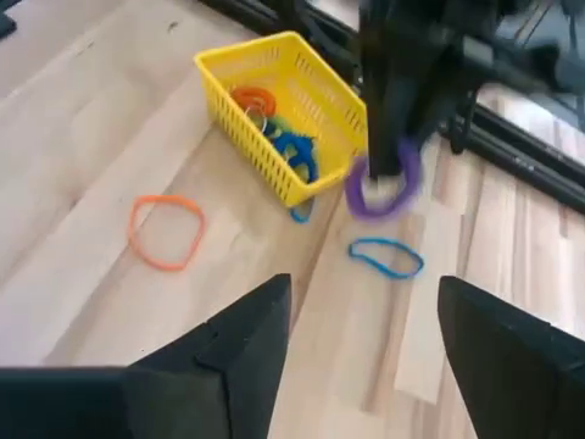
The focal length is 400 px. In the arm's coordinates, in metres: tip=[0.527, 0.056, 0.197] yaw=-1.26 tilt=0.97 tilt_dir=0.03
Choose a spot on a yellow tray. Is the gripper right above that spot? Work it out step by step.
Yellow tray: at (274, 62)
Going straight down, the gripper lands at: (240, 393)
Gap right in the image ~ -0.012 m, after correcting for the viewing angle (in raw pixels, the point is right of the landing spot)
Gap up in the image ~ 0.305 m
Image right, in the arm's axes = (cos(yaw), sin(yaw)) = (cos(-1.26), sin(-1.26)) = (0.306, -0.952)
Image up, in the arm's axes = (-sin(yaw), cos(yaw)) = (0.952, 0.306)
Move = gap right * image right + gap up * image up = -0.012 * (0.306, -0.952) + 0.305 * (0.952, 0.306) = (0.287, 0.105) m
New position = tip + move = (0.527, 0.056) + (0.287, 0.105) = (0.814, 0.161) m
Length of the move = sqrt(0.287**2 + 0.105**2) = 0.306 m
Lined up (within 0.02 m)? 0.306 >= 0.02, so no
